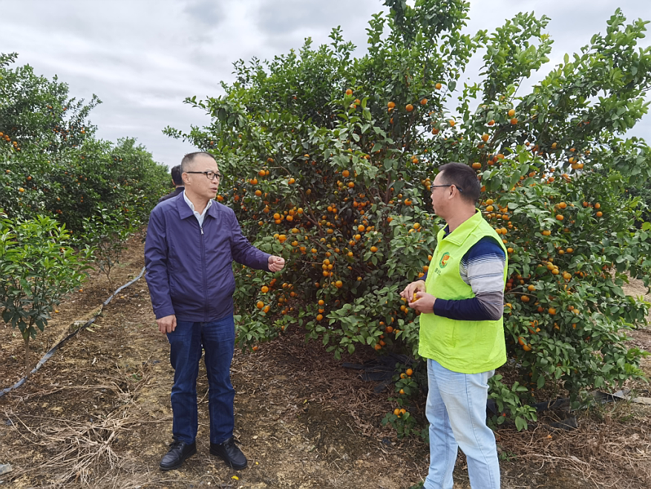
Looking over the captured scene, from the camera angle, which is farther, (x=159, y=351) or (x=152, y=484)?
(x=159, y=351)

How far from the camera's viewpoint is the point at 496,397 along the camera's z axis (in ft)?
8.29

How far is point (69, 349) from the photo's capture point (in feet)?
13.8

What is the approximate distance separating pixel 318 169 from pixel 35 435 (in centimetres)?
296

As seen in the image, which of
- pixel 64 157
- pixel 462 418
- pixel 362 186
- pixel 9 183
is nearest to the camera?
pixel 462 418

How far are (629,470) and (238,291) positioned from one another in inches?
122

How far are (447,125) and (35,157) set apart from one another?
265 inches

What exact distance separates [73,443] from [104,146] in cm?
812

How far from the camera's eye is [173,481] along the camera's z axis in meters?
2.43

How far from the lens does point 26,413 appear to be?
10.2 feet

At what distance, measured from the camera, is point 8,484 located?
2.40m

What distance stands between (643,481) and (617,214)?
178 cm

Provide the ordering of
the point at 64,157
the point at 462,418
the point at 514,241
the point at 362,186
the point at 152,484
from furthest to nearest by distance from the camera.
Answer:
the point at 64,157 → the point at 362,186 → the point at 514,241 → the point at 152,484 → the point at 462,418

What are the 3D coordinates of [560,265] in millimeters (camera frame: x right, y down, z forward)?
(1756, 158, 2982)

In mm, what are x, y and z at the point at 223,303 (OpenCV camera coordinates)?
(-626, 363, 2453)

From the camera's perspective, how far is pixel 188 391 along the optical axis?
2480 mm

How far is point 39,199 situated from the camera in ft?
21.2

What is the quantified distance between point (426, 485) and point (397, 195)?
199 cm

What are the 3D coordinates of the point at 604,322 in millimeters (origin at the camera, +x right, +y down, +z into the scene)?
(1932, 542, 2758)

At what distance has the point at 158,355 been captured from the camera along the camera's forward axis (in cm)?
427

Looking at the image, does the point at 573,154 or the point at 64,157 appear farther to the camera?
the point at 64,157

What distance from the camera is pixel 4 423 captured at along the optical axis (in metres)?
2.96

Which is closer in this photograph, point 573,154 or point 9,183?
point 573,154
